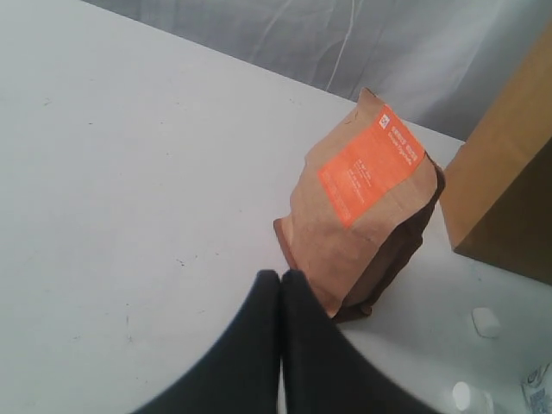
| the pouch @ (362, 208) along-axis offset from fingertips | 203 mm |
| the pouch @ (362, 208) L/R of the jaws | right |
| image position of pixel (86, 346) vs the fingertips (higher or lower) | lower |
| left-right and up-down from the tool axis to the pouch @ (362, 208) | 66 mm right and 59 mm down |
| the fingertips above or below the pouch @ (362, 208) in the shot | below |
